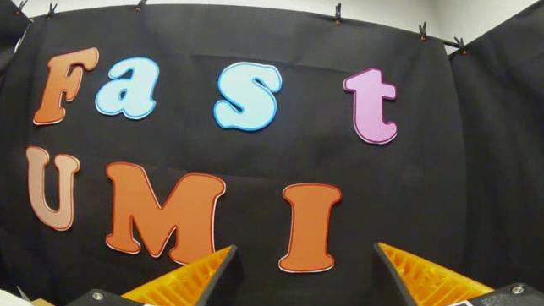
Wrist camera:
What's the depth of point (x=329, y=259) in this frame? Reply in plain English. Point (x=329, y=259) appears at a camera distance of 752 mm.
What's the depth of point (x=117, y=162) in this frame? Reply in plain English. Point (x=117, y=162) appears at a camera distance of 721 mm.
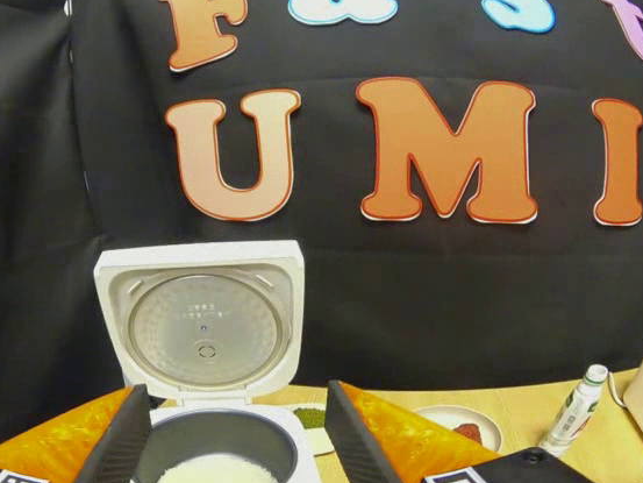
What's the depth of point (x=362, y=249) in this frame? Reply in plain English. Point (x=362, y=249) appears at a camera distance of 753 mm.
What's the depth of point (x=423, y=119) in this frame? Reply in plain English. Point (x=423, y=119) appears at a camera distance of 655 mm.
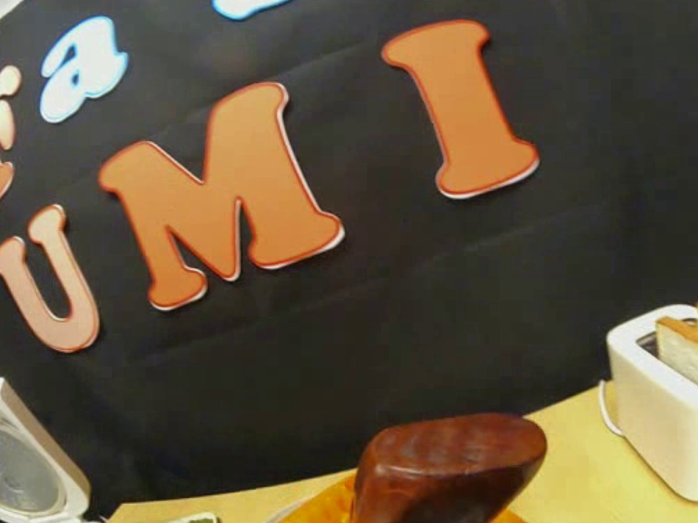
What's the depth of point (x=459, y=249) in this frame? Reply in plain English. Point (x=459, y=249) appears at a camera distance of 681 mm.
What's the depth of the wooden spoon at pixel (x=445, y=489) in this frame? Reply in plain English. The wooden spoon at pixel (x=445, y=489) appears at a camera distance of 63 mm.
